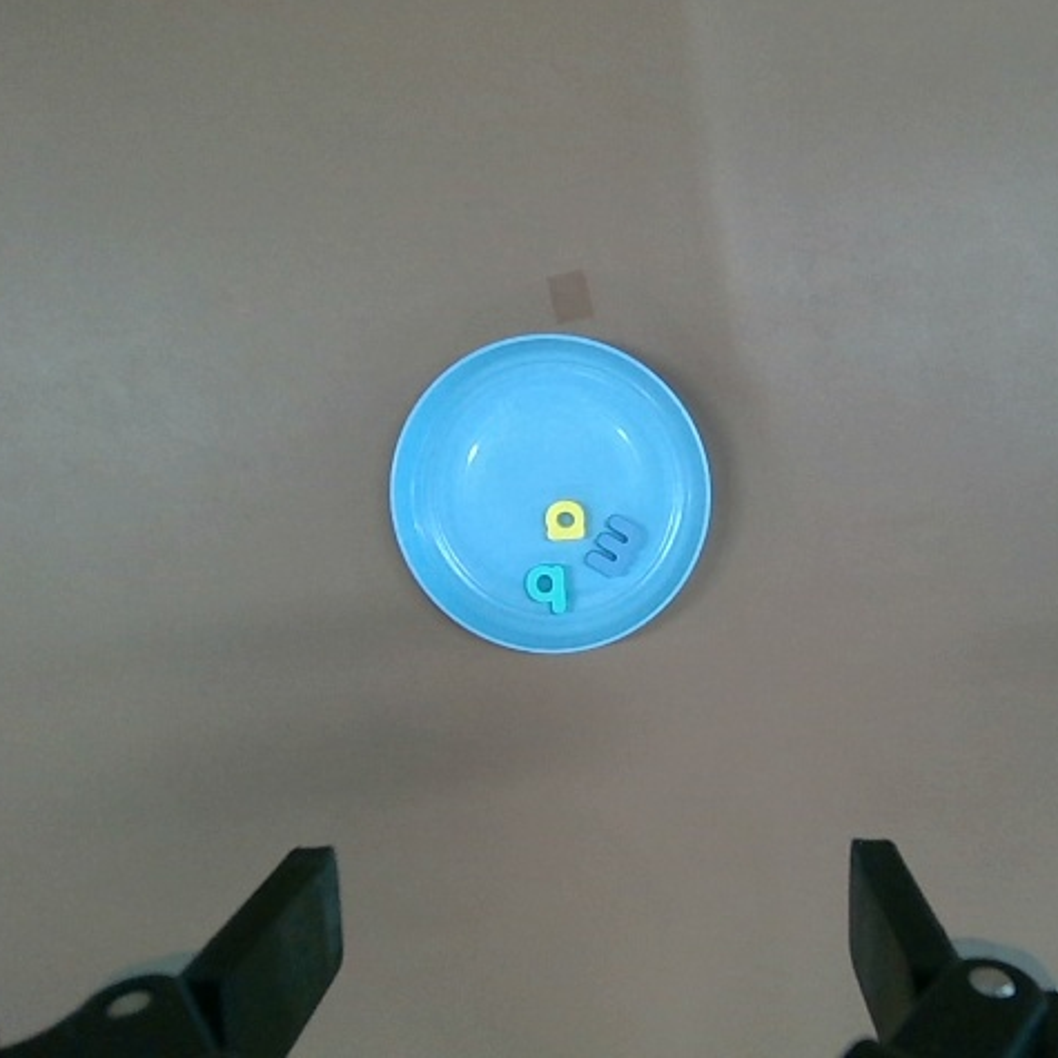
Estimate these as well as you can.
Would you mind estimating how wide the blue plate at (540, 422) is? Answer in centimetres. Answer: around 19.7 centimetres
